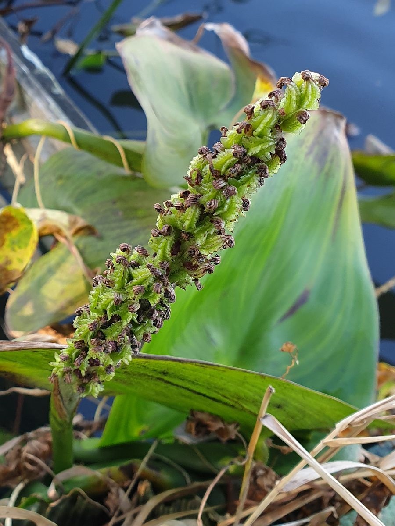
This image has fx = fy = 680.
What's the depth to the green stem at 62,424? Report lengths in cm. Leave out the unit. 18.4
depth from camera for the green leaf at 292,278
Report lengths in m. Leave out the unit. 0.245
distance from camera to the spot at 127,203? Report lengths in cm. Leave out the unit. 32.1
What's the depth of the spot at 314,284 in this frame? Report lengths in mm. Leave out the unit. 245
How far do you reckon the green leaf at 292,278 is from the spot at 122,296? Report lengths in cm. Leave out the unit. 11.0
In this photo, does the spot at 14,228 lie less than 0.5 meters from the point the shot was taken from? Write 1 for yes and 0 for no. 1
